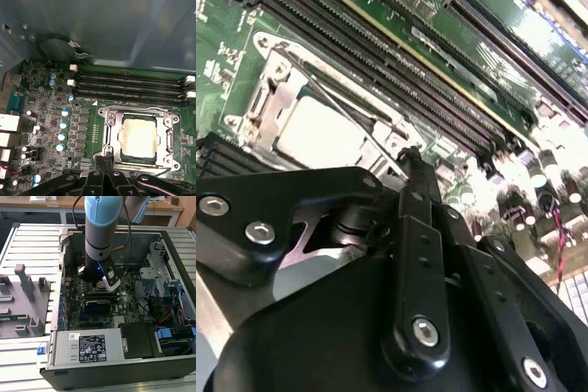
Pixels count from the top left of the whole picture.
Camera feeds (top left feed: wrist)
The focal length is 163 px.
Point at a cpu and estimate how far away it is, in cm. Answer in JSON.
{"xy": [139, 138], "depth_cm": 19.3}
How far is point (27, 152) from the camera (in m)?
0.19
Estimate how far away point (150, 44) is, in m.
0.17
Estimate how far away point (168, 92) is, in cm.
21.2
